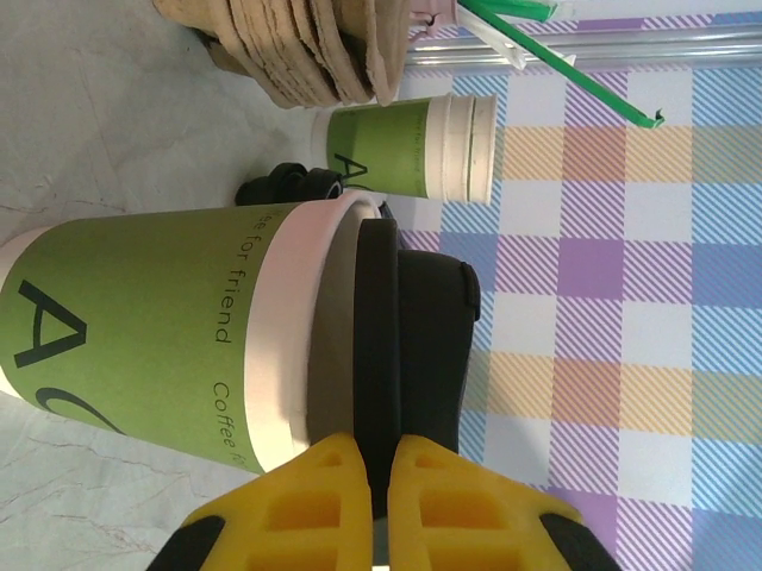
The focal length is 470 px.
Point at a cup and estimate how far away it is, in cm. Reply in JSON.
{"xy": [155, 327], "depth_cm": 11.1}
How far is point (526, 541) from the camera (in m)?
0.057
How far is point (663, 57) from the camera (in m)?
0.685
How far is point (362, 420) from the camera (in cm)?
8.8
